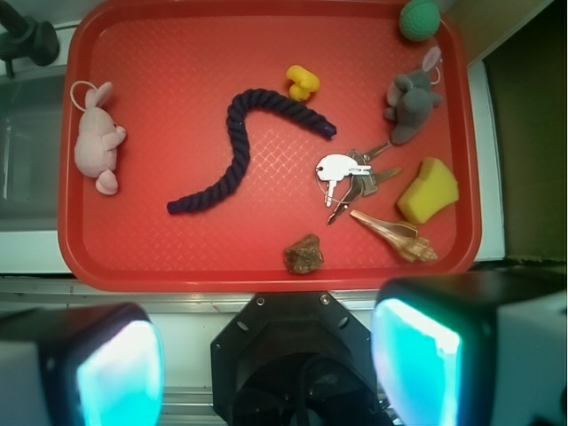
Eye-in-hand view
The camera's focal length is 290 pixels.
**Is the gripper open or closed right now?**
Open

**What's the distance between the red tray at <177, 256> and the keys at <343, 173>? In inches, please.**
Around 7.0 inches, point to point.

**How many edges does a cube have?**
A cube has twelve edges.

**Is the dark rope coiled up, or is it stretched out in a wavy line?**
Stretched out in a wavy line

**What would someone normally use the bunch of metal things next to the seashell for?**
Opening locks

